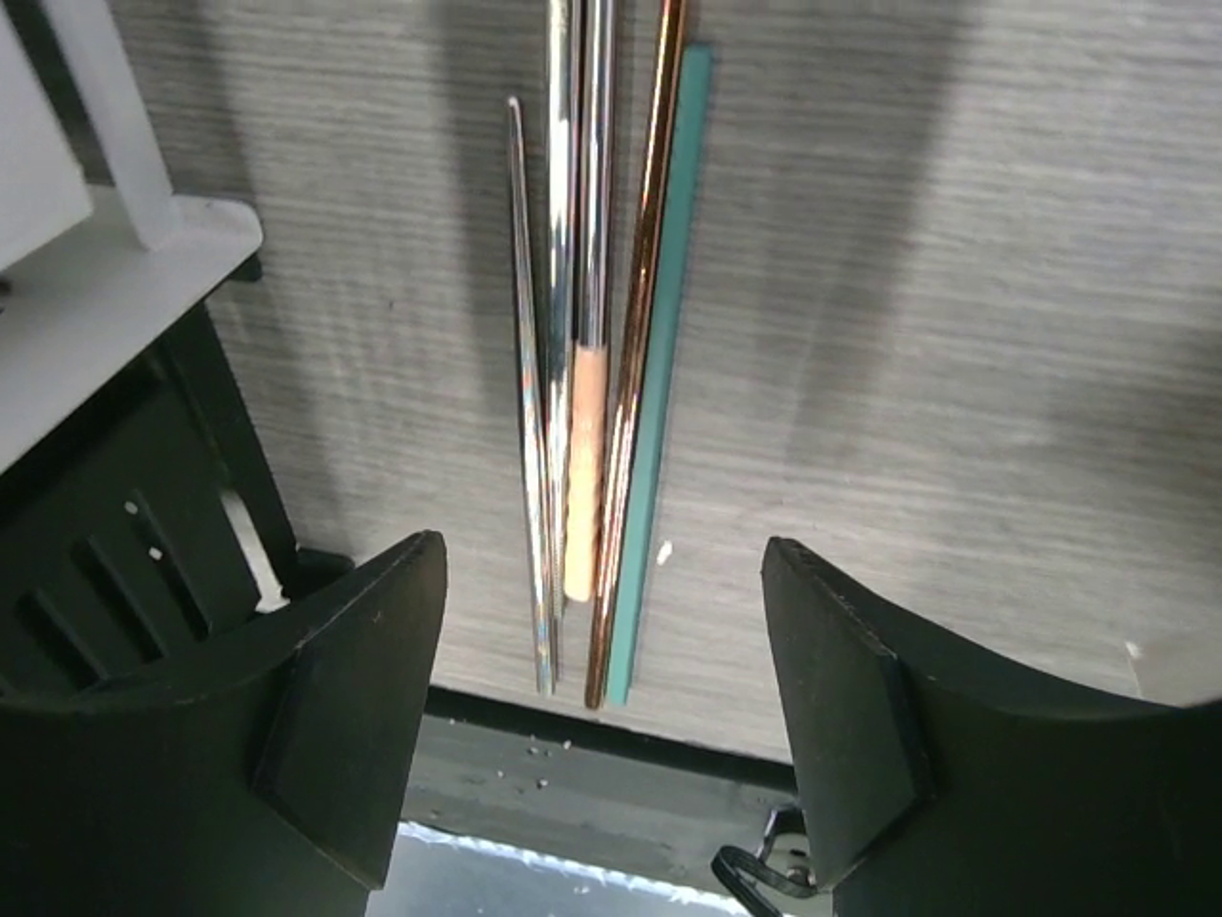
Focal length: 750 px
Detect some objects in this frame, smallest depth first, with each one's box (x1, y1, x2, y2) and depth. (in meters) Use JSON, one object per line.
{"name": "copper metal chopstick", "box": [544, 0, 584, 621], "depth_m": 0.114}
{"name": "metal stick with beige tip", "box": [563, 0, 619, 602], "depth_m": 0.119}
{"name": "teal chopstick", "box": [607, 44, 712, 705], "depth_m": 0.124}
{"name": "copper metal chopstick", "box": [584, 0, 687, 709], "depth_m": 0.125}
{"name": "copper metal chopstick", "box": [506, 97, 558, 695], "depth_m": 0.181}

